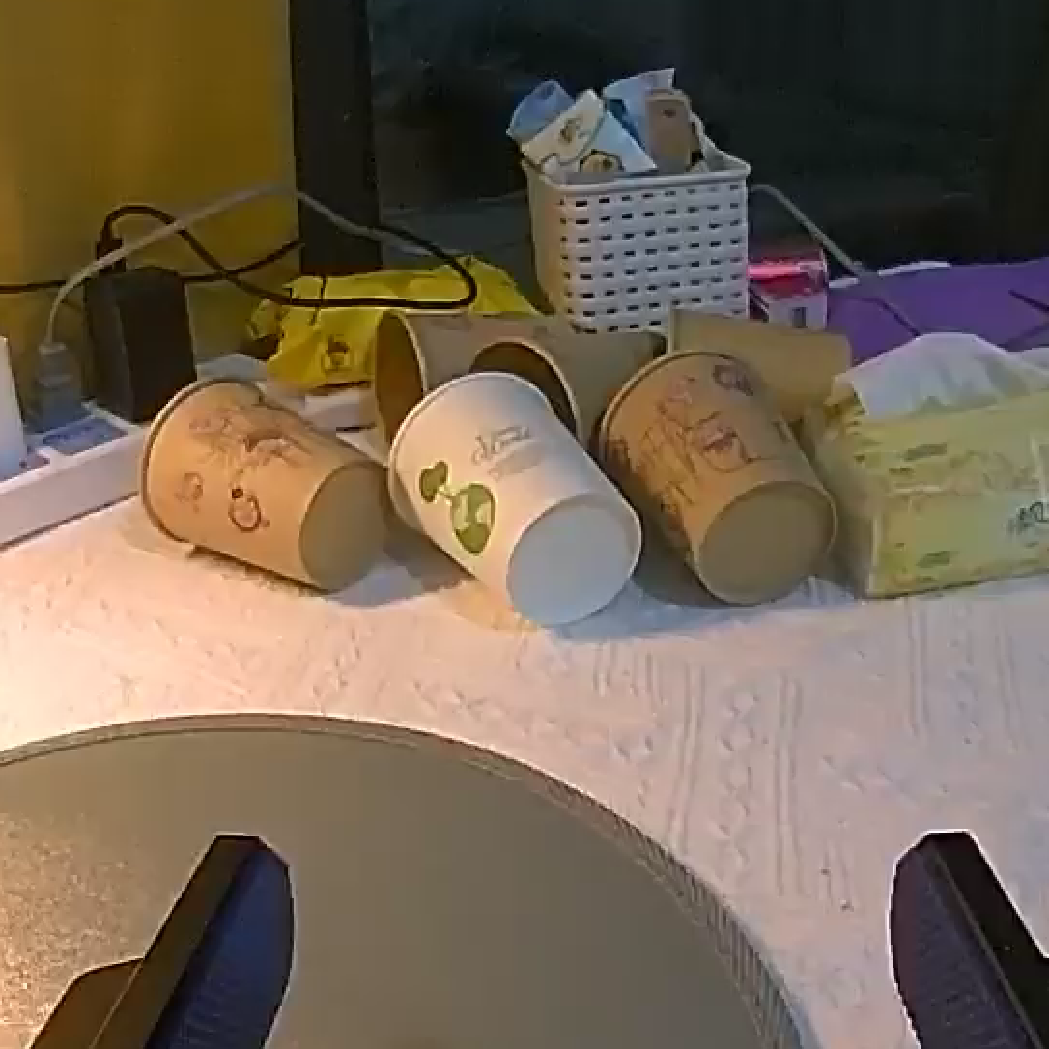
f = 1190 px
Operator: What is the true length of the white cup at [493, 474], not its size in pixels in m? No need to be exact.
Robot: 0.10 meters
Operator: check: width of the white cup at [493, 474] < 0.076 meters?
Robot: yes
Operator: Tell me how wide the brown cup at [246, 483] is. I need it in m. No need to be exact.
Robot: 0.06 meters
